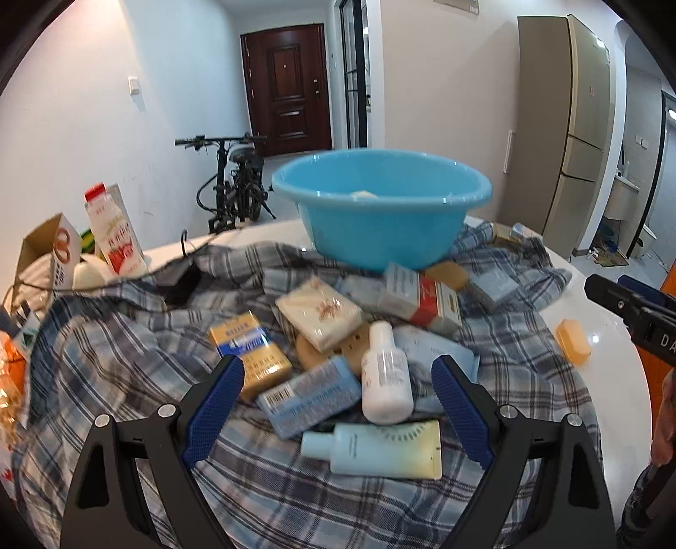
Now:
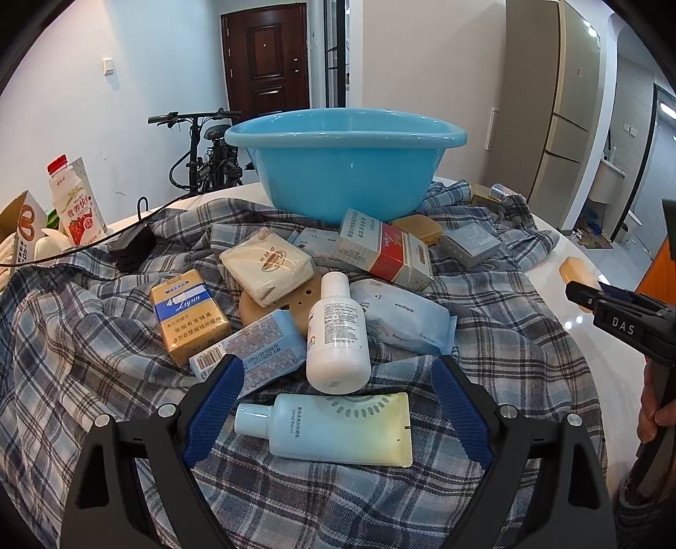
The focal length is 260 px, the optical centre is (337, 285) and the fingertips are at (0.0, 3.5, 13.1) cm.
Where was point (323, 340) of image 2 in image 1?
[377, 383]
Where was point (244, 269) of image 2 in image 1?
[302, 317]
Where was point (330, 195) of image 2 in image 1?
[371, 247]
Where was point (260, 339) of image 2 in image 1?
[323, 381]
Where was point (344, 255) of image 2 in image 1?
[389, 307]
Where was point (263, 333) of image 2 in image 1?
[325, 376]
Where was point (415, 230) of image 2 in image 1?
[446, 278]
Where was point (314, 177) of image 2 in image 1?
[360, 234]
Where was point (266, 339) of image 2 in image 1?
[328, 380]
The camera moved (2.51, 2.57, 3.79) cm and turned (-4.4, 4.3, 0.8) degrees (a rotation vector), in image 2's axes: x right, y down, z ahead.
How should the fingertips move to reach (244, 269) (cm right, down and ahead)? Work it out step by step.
Match in image 1: (302, 317)
Lens distortion: too large to triangulate
Estimated depth ~ 20.0 cm
Right of the camera ~ -7.5 cm
Down from the camera ~ -1.3 cm
Offset = (right, down, depth) - fingertips = (-7.5, -1.3, 20.0) - (0.0, 3.5, 13.1) = (-7.5, -4.8, 6.9) cm
Between the fingers? no
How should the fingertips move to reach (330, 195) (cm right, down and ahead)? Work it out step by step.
Match in image 1: (371, 247)
Lens distortion: too large to triangulate
Estimated depth ~ 24.2 cm
Right of the camera ~ -0.7 cm
Down from the camera ~ -8.7 cm
Offset = (right, down, depth) - fingertips = (-0.7, -8.7, 24.2) - (0.0, 3.5, 13.1) = (-0.7, -12.2, 11.1) cm
Between the fingers? no
